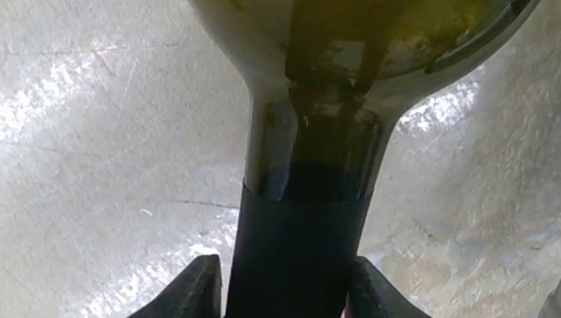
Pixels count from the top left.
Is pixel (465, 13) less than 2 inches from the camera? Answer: No.
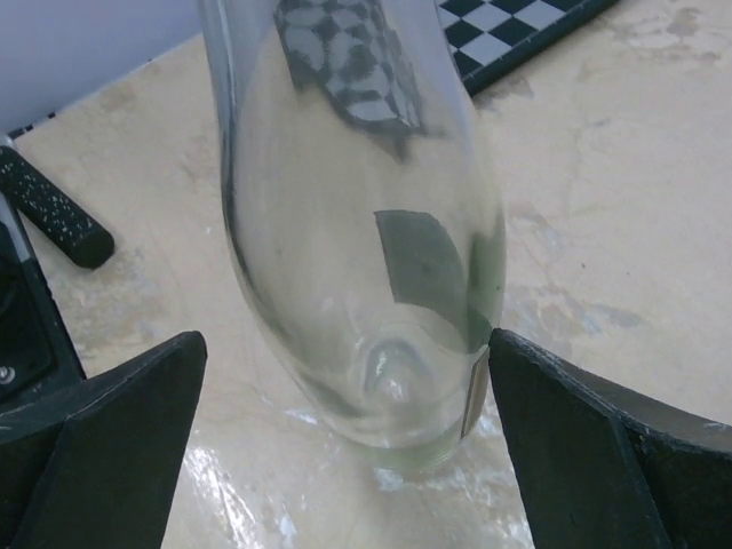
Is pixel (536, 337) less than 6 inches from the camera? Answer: No.
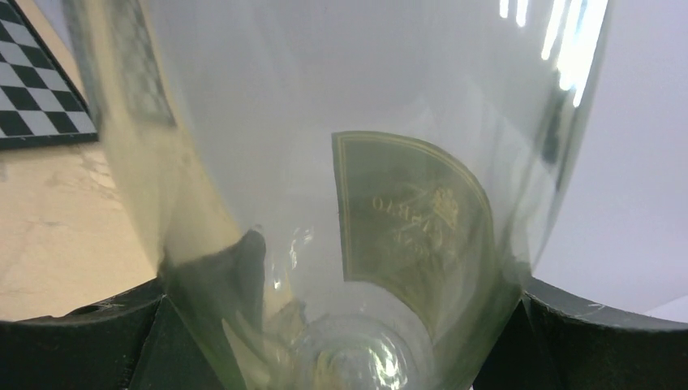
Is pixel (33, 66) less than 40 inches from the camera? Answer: Yes.
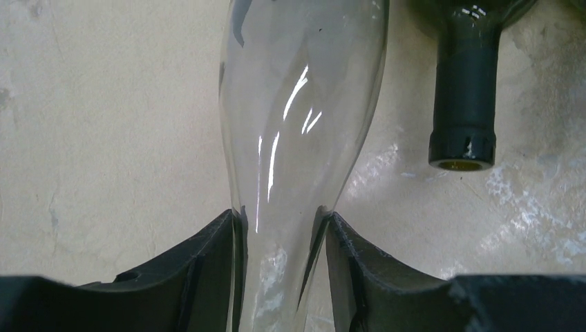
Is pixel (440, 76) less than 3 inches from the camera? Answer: No.
